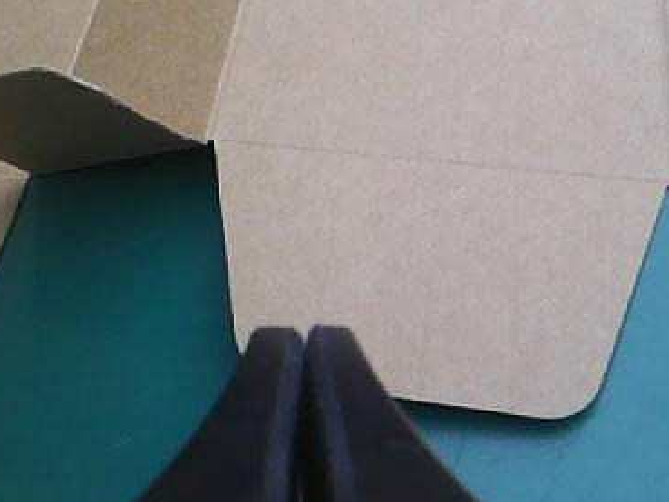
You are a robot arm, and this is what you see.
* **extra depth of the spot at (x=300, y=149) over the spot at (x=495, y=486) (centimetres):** 8.1
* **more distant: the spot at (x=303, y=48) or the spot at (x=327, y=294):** spot at (x=303, y=48)
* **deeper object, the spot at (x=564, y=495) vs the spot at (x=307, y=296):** spot at (x=307, y=296)
